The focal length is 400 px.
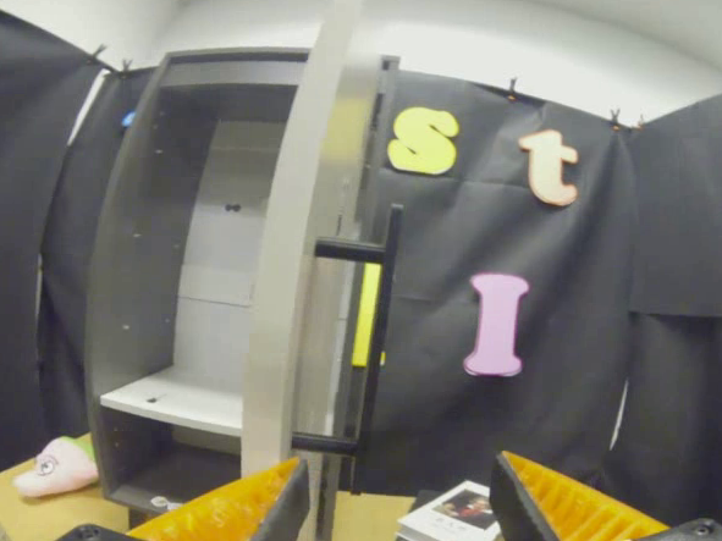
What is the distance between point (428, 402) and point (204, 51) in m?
0.97

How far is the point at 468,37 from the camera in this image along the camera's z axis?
1.11 metres

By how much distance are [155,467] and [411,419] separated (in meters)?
0.63

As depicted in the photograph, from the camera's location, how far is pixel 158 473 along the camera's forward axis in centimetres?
49.9

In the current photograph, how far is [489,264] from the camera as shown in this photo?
0.97 metres

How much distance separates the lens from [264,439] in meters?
0.14

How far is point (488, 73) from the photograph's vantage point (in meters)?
1.07

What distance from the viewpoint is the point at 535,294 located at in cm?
93.9

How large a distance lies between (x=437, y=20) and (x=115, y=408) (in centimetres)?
156.8

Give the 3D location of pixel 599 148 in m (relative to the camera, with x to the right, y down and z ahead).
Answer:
(0.709, -0.448, 0.980)

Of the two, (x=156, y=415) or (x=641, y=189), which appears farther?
(x=641, y=189)

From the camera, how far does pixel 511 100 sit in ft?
3.43

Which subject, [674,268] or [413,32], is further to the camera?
[413,32]

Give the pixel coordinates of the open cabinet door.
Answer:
[307,329]

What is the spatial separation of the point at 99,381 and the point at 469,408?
83.8 centimetres

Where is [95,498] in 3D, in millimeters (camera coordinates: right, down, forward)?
(-530, 468, 494)

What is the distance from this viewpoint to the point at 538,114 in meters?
1.03

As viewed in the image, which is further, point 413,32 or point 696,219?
point 413,32
